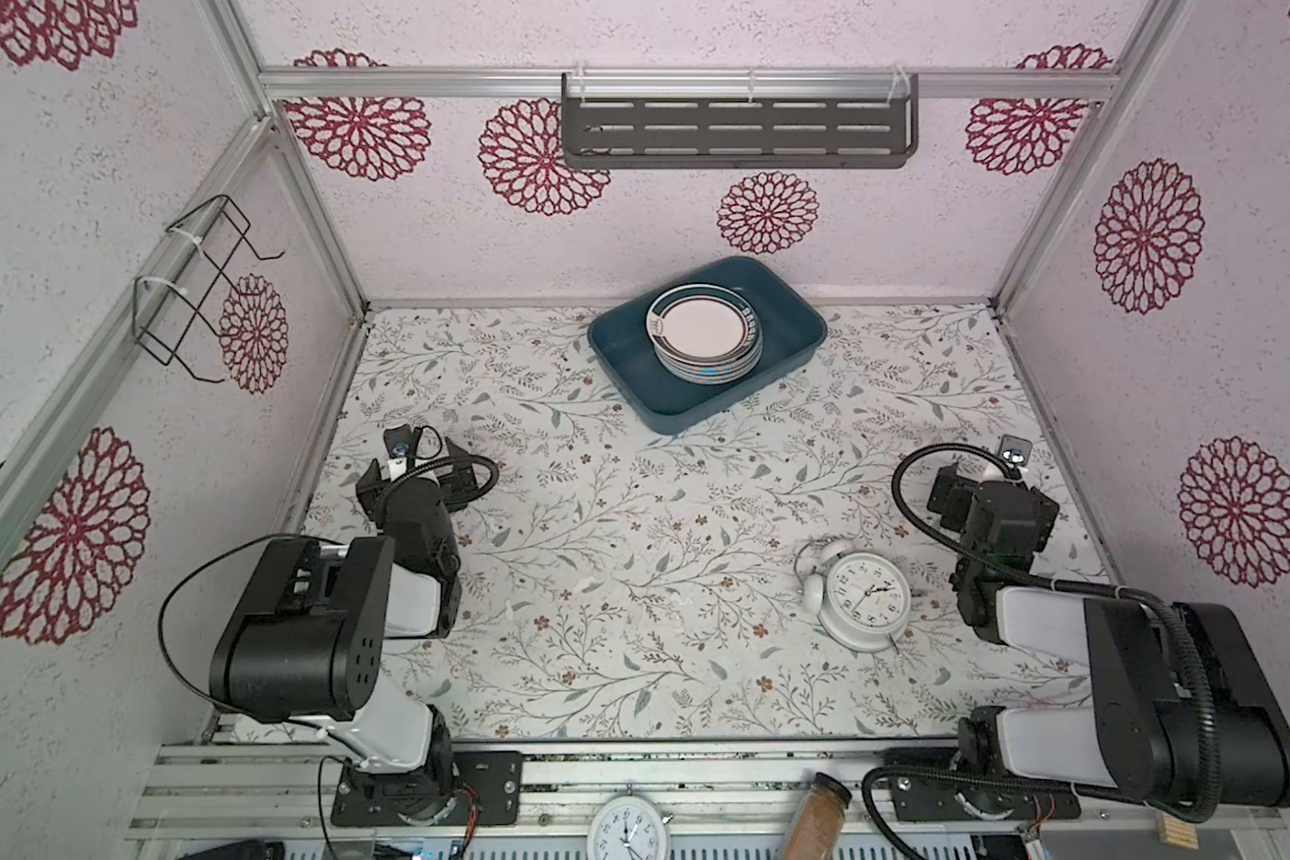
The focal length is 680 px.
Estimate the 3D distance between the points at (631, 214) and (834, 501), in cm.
56.5
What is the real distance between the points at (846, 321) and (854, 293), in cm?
9.3
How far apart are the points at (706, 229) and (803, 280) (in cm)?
22.3
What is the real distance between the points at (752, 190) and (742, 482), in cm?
47.7
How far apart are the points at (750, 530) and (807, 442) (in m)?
0.182
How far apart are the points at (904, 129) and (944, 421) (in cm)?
45.2
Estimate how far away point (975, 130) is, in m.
1.039
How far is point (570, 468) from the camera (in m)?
1.027
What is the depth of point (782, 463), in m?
1.034
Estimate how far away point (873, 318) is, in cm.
123.0
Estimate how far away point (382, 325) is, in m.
1.219
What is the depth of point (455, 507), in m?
0.878
